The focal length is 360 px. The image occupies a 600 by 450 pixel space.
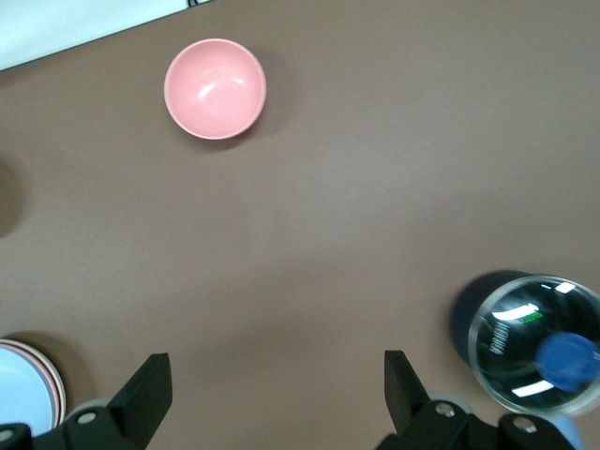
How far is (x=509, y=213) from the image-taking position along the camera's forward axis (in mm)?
517

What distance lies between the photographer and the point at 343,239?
0.53m

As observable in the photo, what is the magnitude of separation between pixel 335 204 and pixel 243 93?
0.21 m

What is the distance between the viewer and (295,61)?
0.53m

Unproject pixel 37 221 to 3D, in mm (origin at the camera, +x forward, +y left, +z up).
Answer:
(554, 408, 7)

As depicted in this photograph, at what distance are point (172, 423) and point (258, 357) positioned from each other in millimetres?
168

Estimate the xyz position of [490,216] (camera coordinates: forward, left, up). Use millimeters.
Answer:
(518, -271, 15)

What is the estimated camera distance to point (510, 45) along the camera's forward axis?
0.51 meters

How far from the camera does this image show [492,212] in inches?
20.39

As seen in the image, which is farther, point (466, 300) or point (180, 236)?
point (180, 236)

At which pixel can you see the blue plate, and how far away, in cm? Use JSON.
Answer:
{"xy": [19, 398], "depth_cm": 52.8}

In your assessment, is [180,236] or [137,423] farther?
[180,236]

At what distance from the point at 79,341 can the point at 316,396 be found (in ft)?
1.22

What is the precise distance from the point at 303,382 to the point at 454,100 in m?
0.47

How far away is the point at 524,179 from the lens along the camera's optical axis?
1.689ft

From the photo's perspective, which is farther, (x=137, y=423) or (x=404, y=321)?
(x=404, y=321)

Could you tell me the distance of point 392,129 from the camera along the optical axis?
20.59 inches

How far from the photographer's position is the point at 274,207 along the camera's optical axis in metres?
0.53
